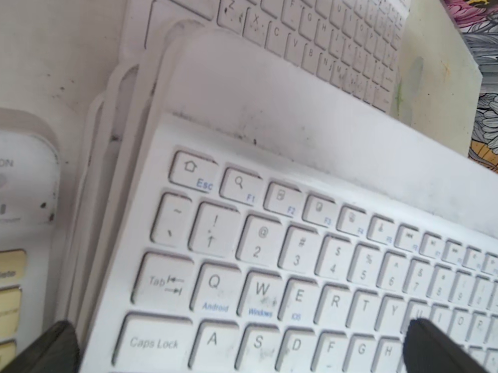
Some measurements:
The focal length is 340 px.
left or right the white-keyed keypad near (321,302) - right
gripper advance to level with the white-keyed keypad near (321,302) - 3 cm
